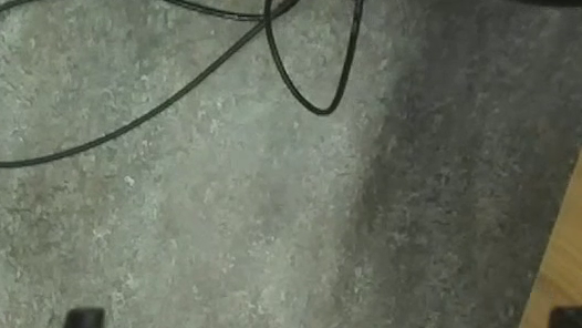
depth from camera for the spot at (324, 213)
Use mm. It's 1366 mm away.
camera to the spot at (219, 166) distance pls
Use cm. Its depth is about 134 cm.
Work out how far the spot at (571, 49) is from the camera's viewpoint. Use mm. Looks like 1333 mm.
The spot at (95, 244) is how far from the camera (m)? Depth: 1.35 m.
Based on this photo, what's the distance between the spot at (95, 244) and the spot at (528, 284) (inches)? Just about 29 in.
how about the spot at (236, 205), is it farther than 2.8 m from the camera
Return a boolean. false
